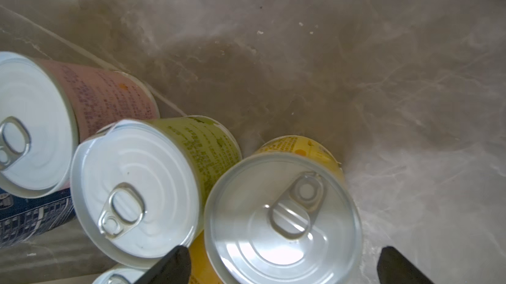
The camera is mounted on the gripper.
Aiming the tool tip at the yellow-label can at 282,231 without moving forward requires one millimetre to the right and six millimetres up.
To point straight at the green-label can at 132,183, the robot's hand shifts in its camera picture up.
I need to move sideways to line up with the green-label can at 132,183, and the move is eighty millimetres to the left.
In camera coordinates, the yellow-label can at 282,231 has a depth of one hundred one millimetres.
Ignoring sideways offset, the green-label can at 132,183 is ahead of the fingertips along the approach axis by twenty-six millimetres.
